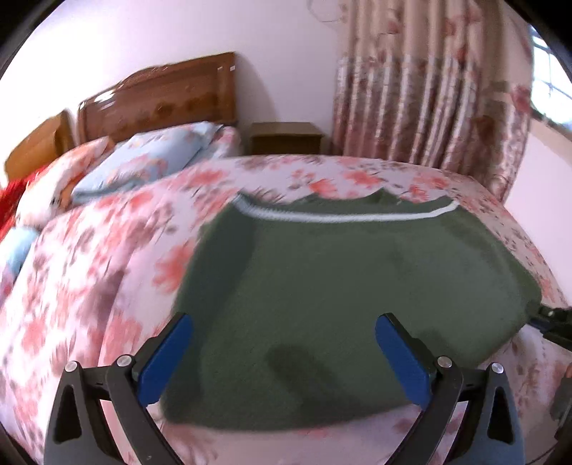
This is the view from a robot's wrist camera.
hey which is further back, the spot at pixel [404, 173] or the spot at pixel [133, 263]
Answer in JSON.
=> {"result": "spot at pixel [404, 173]"}
How far is the spot at pixel [355, 108] away from the spot at pixel [404, 173], in meters? Answer in JSON.
=> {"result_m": 0.950}
Give me the direct distance from the spot at pixel [316, 86] to the spot at pixel [409, 269]. Measure in meters. Answer in JSON.
=> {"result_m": 1.668}
How big is the depth gap between the spot at pixel [316, 86] and the spot at pixel [123, 144], in meters? Answer in JSON.
=> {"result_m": 0.369}
Camera-to-spot at pixel [409, 269] range, in meters? Answer in JSON.
=> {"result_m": 0.207}
Compute the norm of the vector from the spot at pixel [133, 263] to the spot at pixel [308, 205]. Measure in meters. Answer in JSON.
=> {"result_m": 0.239}
